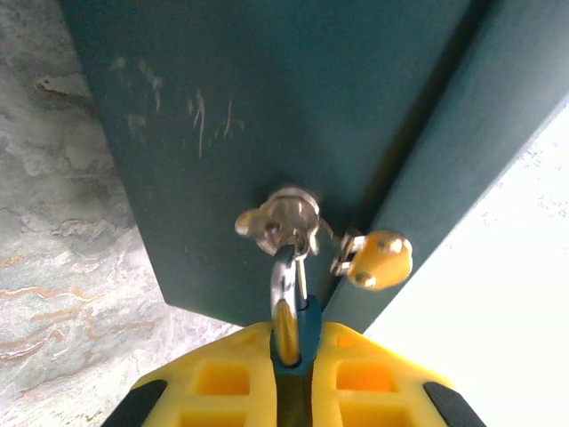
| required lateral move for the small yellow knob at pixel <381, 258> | right |
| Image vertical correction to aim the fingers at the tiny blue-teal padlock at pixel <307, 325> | up |
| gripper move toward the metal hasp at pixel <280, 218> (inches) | 0.1 to the left, 1.4 up and 0.2 forward |
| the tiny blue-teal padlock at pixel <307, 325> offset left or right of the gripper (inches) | 0.1 to the right |
